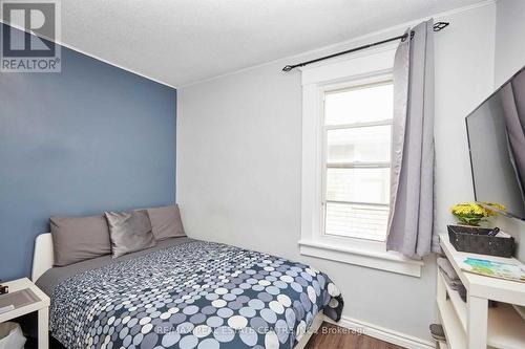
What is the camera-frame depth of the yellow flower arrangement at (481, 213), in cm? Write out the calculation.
Opposite edges: (451, 211), (505, 211)
Actual span across the view ≈ 32.9 cm
Span in pixels = 505 − 451 = 54 px
Focal length ≈ 240 px
Depth = focal length × actual span / span in pixels = 240 × 32.9 / 54 = 146.2 cm
